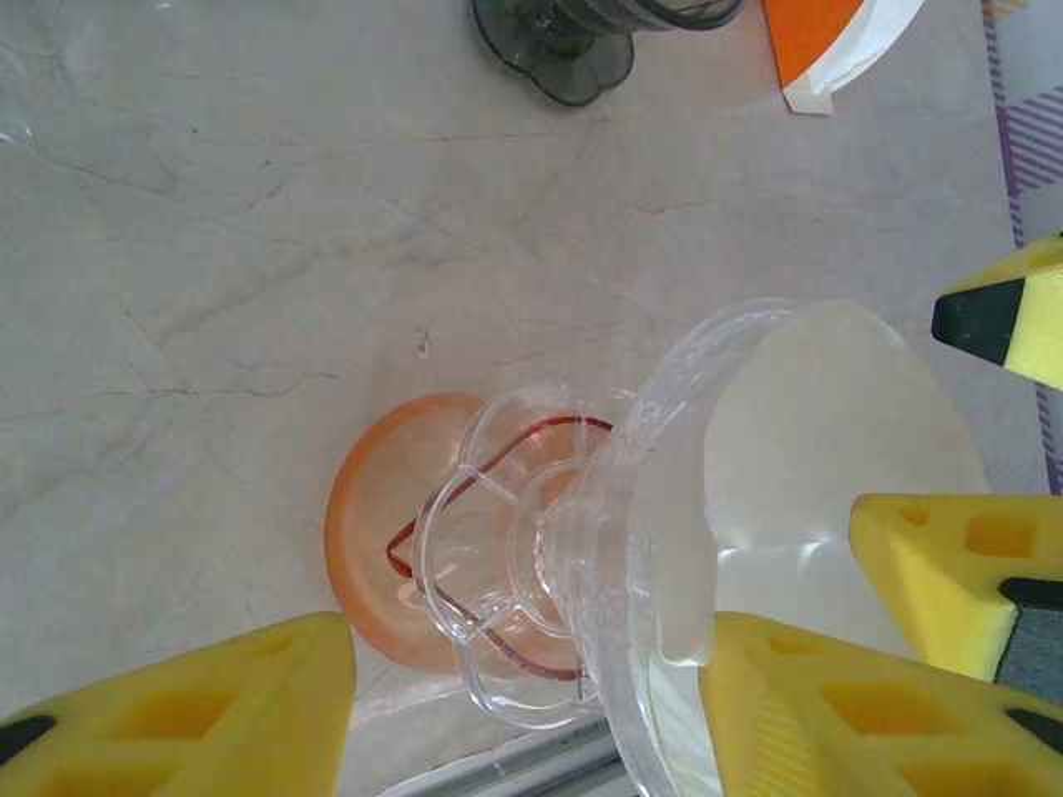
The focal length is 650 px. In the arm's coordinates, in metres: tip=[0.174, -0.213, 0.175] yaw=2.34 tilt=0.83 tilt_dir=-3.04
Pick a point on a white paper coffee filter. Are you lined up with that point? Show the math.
White paper coffee filter: pixel (831, 424)
Spot straight below the gripper: (263, 566)
Error right in the image ≈ 0.079 m
Error up in the image ≈ 0.037 m
Image right, in the arm's axes = (cos(yaw), sin(yaw)) = (cos(2.34), sin(2.34)) = (-0.696, 0.718)
Image up, in the arm's axes = (-sin(yaw), cos(yaw)) = (-0.718, -0.696)
Move = error right * image right + error up * image up = 0.079 * (-0.696, 0.718) + 0.037 * (-0.718, -0.696) = (-0.082, 0.031) m
Target = tip + move = (0.174, -0.213) + (-0.082, 0.031) = (0.092, -0.182) m
Distance to move = sqrt((-0.082)^2 + 0.031^2) = 0.088 m
Lined up (within 0.02 m)? 0.088 >= 0.02, so no
